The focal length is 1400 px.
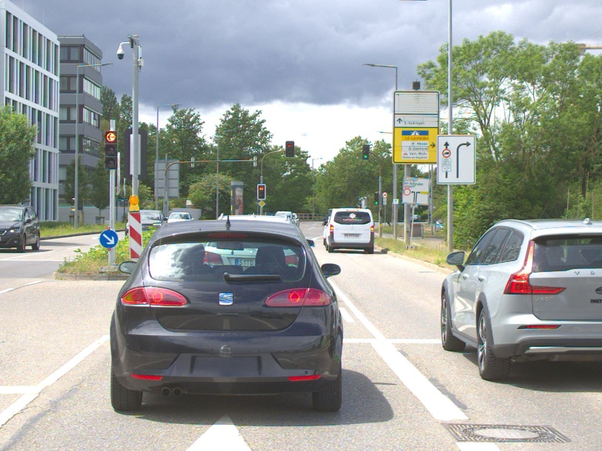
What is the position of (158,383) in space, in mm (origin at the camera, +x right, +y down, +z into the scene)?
(-989, 1086, 9680)

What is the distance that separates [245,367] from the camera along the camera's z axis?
963 centimetres

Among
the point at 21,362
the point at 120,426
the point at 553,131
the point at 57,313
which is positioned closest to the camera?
the point at 120,426

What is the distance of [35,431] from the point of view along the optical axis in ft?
32.1

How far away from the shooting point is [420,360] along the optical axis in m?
14.8

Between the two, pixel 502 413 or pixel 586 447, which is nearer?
pixel 586 447

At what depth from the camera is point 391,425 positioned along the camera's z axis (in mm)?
10142

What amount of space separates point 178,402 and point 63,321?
9.46m

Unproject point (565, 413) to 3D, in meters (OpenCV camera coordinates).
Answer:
(2.04, 1.44, 10.83)

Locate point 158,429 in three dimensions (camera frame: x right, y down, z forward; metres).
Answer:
(-0.99, 1.41, 9.69)

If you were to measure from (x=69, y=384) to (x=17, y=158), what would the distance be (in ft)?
159

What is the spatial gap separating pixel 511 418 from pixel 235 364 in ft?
7.14

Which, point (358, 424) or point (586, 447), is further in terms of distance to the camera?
point (358, 424)

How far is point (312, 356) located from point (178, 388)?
96cm

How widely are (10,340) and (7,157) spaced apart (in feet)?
146

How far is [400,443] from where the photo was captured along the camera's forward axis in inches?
366

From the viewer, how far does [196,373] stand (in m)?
9.41

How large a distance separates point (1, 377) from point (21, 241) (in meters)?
37.7

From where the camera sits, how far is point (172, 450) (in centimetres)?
902

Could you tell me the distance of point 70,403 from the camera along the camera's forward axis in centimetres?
1103

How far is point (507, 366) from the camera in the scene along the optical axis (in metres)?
12.4

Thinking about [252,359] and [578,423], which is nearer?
[252,359]

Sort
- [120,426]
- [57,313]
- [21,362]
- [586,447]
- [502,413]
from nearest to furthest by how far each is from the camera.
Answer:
[586,447] → [120,426] → [502,413] → [21,362] → [57,313]
